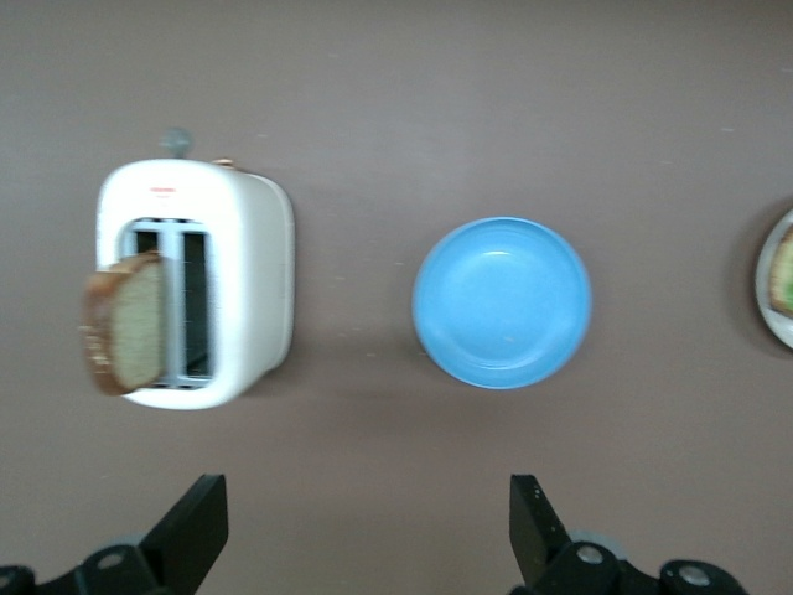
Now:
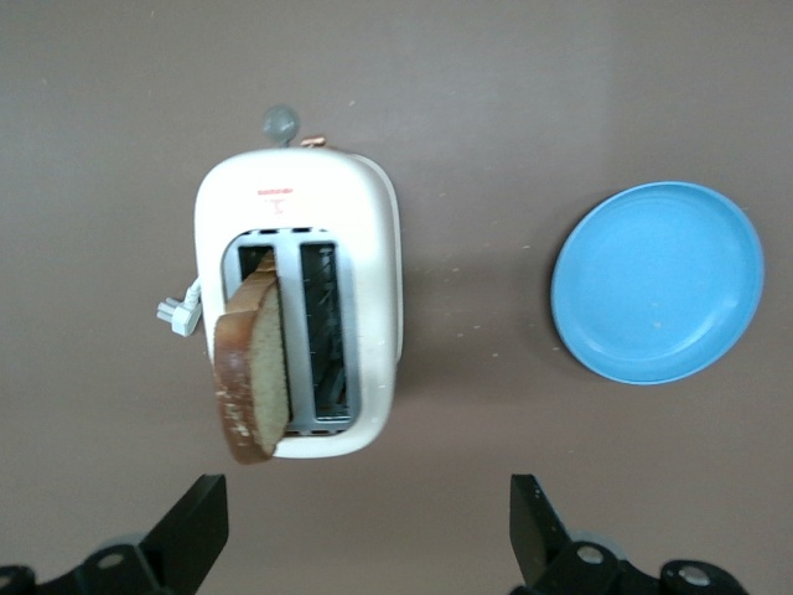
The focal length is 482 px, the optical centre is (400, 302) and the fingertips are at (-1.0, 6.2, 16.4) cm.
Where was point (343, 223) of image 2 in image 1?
[213, 218]
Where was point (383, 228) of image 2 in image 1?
[248, 225]
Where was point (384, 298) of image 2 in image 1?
[246, 281]
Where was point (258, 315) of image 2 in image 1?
[130, 277]
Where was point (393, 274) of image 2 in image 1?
[266, 267]
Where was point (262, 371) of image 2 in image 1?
[129, 321]
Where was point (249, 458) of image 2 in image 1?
[107, 388]
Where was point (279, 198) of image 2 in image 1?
[165, 195]
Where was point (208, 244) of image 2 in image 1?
[107, 226]
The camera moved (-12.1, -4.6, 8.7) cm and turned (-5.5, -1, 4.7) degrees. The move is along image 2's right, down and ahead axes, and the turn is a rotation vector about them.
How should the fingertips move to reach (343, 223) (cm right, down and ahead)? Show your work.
Match in image 1: (213, 218)
Lens distortion: small
With the camera's turn undone = (213, 218) rotated by (5.5, 1, -4.7) degrees = (211, 186)
Disparity in x = 211 - 343 = -132 px
Pixels from centre = 211 - 400 = -189 px
Depth = (focal length * move right - pixels from centre * move ahead) / disparity = (482 * (-12.1) - (-189) * 8.7) / (-132) = (-5832.2 - (-1644.3)) / (-132) = -4187.9 / (-132) = 31.7 cm
Right of the camera = (x - centre x) * depth / focal length = (343 - 400) * 31.7 / 482 = -3.7 cm
Down from the camera = (y - centre y) * depth / focal length = (223 - 302) * 31.7 / 482 = -5.2 cm
Offset = (right, down, depth) - fingertips = (-3.7, -5.2, 31.7) - (-1.0, 6.2, 16.4) = (-2.7, -11.4, 15.3) cm
If I closed now, would that point be between the fingertips? no
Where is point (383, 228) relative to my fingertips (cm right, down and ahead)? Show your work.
Match in image 1: (248, 225)
Lens distortion: small
With the camera's turn undone = (248, 225) rotated by (5.5, 1, -4.7) degrees = (247, 190)
Disparity in x = 247 - 383 = -136 px
Pixels from centre = 247 - 400 = -153 px
Depth = (focal length * move right - pixels from centre * move ahead) / disparity = (482 * (-12.1) - (-153) * 8.7) / (-136) = (-5832.2 - (-1331.1)) / (-136) = -4501.1 / (-136) = 33.1 cm
Right of the camera = (x - centre x) * depth / focal length = (383 - 400) * 33.1 / 482 = -1.2 cm
Down from the camera = (y - centre y) * depth / focal length = (228 - 302) * 33.1 / 482 = -5.1 cm
Offset = (right, down, depth) - fingertips = (-1.2, -5.1, 33.1) - (-1.0, 6.2, 16.4) = (-0.2, -11.3, 16.7) cm
If I closed now, would that point be between the fingertips? no
